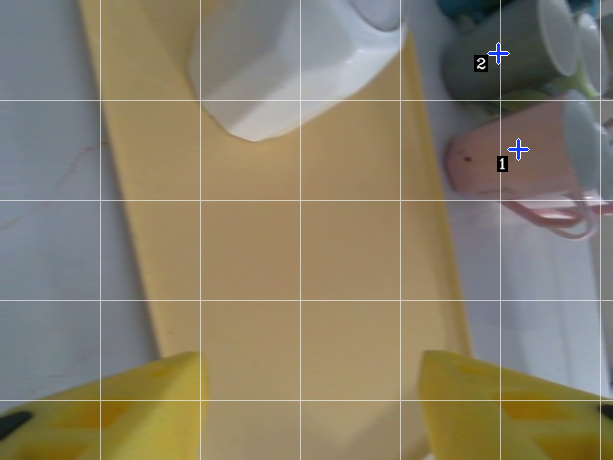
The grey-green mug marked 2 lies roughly 14 inches from the fingertips.
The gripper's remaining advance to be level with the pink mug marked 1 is 10 inches.
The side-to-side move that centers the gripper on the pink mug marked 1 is 7 inches right.
